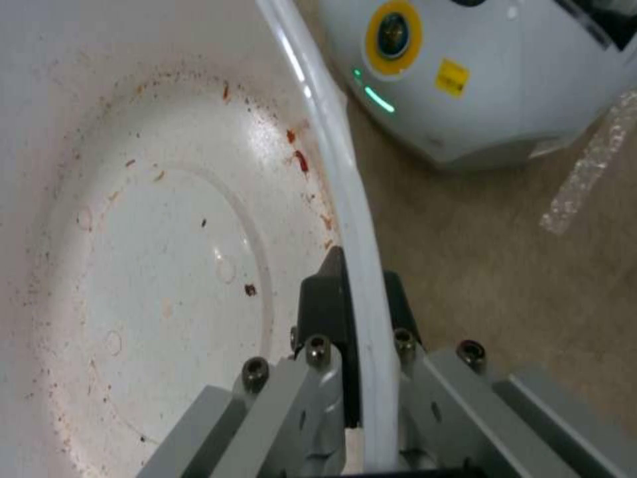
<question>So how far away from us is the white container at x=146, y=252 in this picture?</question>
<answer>Roughly 20.3 cm.</answer>
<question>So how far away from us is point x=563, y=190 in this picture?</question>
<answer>Roughly 61.5 cm.</answer>
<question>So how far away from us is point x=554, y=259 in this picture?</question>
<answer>Roughly 61.6 cm.</answer>
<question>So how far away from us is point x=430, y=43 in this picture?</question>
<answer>Roughly 46.3 cm.</answer>
